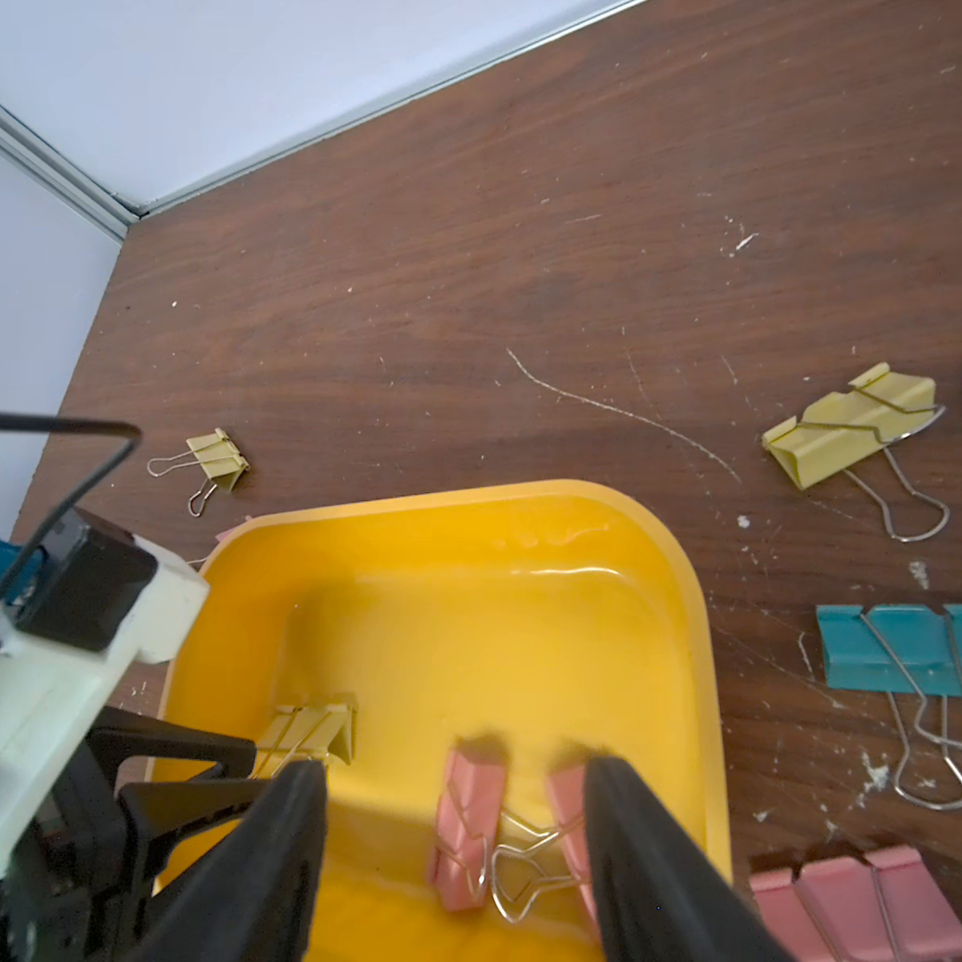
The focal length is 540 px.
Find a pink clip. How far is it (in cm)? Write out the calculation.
Location: (927, 930)
Edges: (888, 916), (942, 894)
Span in pixels = sqrt((942 - 888)^2 + (916 - 894)^2) = 58 px
True span: about 1.7 cm
Distance from the camera = focal length * true span / span in pixels = 540 * 1.7 / 58 = 15.8 cm
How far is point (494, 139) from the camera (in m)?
0.397
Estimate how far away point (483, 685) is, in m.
0.255
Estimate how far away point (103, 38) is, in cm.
47.4
